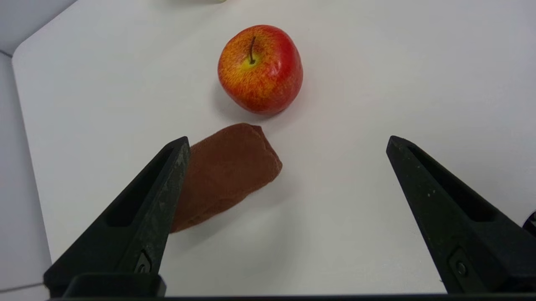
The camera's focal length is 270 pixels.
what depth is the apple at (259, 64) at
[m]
about 0.231 m
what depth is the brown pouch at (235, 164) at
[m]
about 0.217 m
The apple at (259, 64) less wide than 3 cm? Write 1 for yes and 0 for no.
0
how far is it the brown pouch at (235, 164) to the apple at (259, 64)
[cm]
about 8.9 cm
